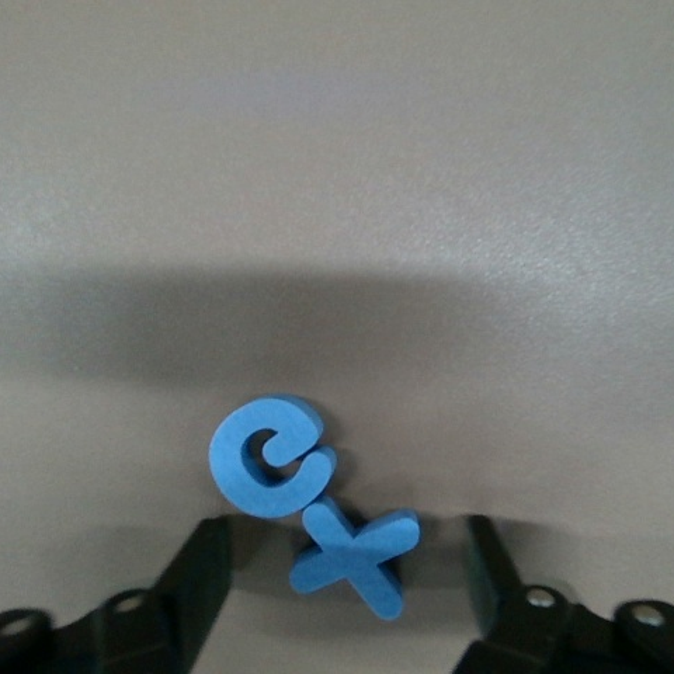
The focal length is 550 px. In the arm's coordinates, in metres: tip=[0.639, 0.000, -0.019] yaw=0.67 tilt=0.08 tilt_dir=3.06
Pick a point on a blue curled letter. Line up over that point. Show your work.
Blue curled letter: at (259, 494)
Spot straight below the gripper: (346, 536)
Error right in the picture ≈ -0.020 m
Error up in the picture ≈ 0.020 m
Picture right, in the arm's axes = (cos(yaw), sin(yaw)) = (cos(0.67), sin(0.67)) = (0.784, 0.621)
Picture up, in the arm's axes = (-sin(yaw), cos(yaw)) = (-0.621, 0.784)
Move = error right * picture right + error up * picture up = -0.020 * (0.784, 0.621) + 0.020 * (-0.621, 0.784) = (-0.028, 0.003) m
New position = tip + move = (0.639, 0.000) + (-0.028, 0.003) = (0.611, 0.003) m
Length of the move = sqrt((-0.028)^2 + 0.003^2) = 0.028 m
Lined up to begin with (within 0.02 m)? 0.028 >= 0.02, so no
